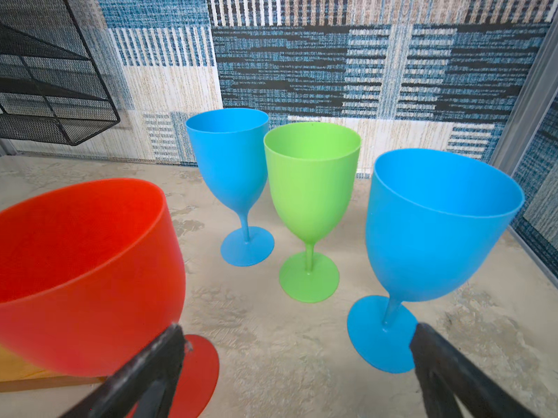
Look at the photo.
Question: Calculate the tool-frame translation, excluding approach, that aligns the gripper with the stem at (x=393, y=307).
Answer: 88 millimeters to the right, 84 millimeters down

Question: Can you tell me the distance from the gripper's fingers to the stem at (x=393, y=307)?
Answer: About 150 millimeters

